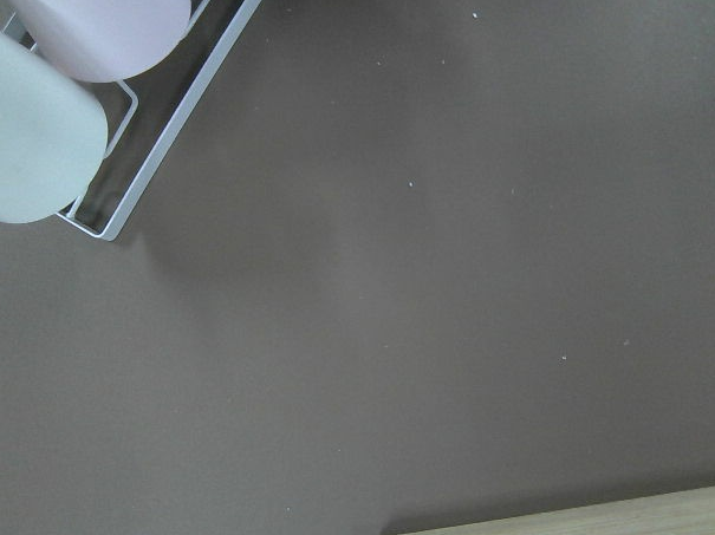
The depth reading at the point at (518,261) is 32.3 cm.
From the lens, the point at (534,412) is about 31.4 cm away.
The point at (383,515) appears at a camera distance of 31.6 cm.
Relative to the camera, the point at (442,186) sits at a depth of 33.1 cm.
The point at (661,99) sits 32.5 cm from the camera.
